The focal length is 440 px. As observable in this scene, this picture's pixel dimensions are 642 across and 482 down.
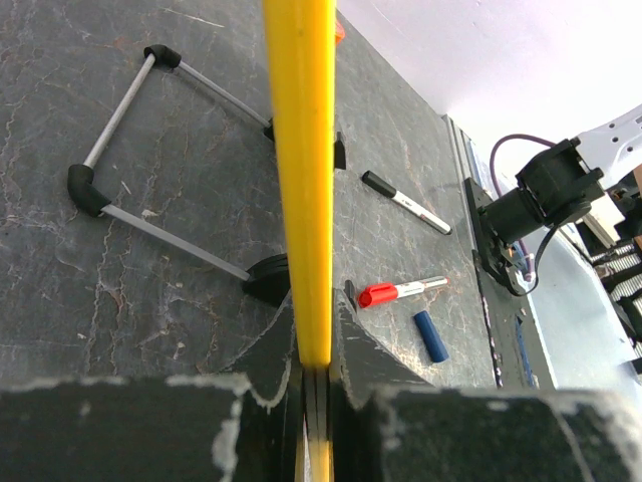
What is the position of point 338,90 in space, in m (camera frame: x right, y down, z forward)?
(0.020, -0.173, 0.502)

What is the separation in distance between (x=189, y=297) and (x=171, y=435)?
0.192 meters

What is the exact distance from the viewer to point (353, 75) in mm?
565

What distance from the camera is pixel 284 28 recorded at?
4.5 centimetres

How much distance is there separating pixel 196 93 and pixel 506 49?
24.37 inches

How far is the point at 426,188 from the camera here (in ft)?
1.756

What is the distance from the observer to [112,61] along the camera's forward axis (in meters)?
0.264

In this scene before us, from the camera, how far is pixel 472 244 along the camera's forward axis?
546 mm

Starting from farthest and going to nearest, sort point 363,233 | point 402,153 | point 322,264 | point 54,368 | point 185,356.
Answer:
point 402,153
point 363,233
point 185,356
point 54,368
point 322,264

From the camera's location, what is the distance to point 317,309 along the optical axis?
78 mm

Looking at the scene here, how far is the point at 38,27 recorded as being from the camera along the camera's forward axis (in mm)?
237

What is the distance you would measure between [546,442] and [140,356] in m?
0.182

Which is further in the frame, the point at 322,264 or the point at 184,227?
the point at 184,227

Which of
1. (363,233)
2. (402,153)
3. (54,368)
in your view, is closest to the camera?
(54,368)

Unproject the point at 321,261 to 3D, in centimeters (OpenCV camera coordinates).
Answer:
(0.0, 0.3, 7.0)

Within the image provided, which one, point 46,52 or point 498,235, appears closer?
point 46,52

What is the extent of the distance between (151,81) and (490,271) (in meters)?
0.422

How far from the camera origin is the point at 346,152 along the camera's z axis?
1.412 feet

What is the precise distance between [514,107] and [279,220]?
67.4 centimetres

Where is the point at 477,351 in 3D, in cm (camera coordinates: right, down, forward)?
(14.6, 10.3, 40.1)

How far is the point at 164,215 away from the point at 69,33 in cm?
12.5

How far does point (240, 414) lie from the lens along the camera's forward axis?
0.034 metres

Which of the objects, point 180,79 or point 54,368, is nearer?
point 54,368
